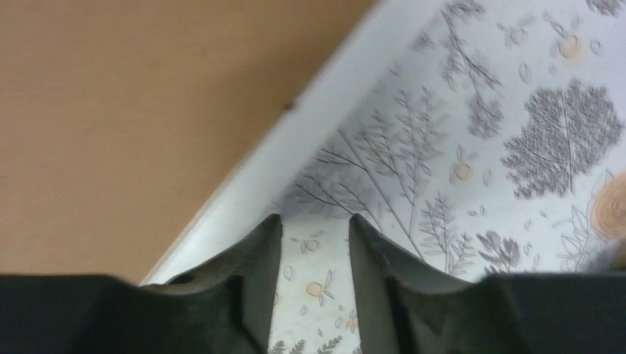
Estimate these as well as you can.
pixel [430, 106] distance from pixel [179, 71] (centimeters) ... 11
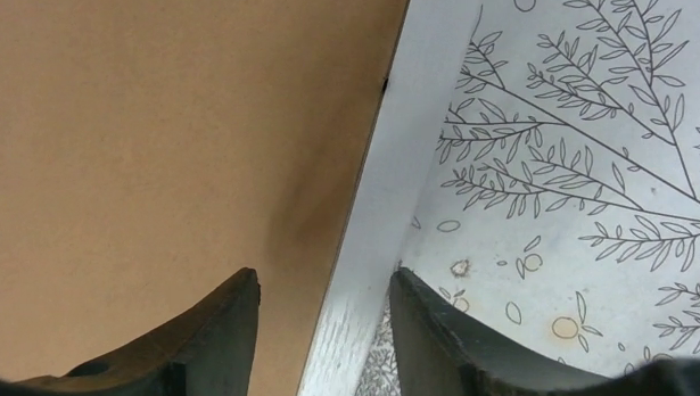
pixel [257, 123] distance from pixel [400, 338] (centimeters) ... 8
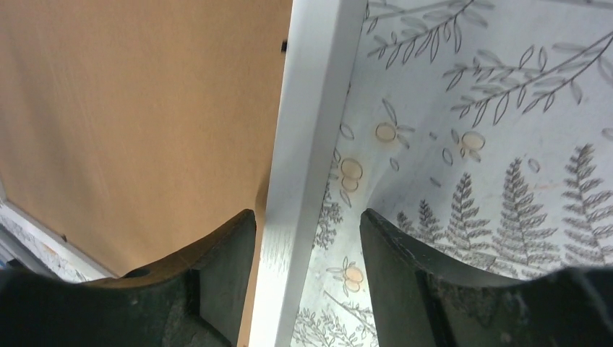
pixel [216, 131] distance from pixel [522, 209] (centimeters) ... 15
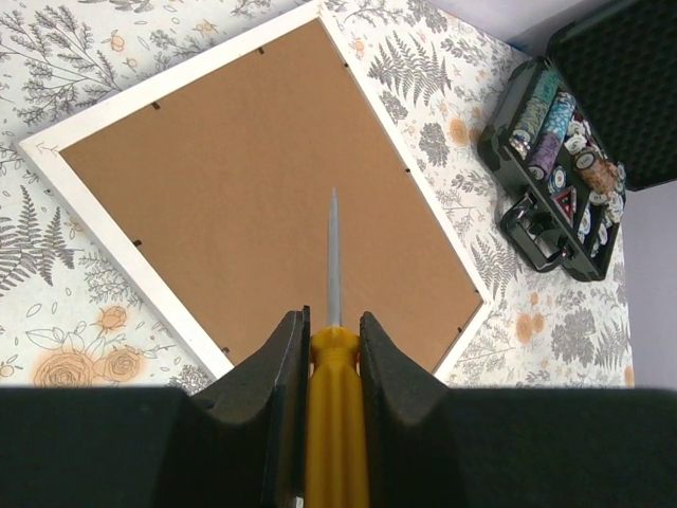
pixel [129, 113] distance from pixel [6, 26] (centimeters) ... 10
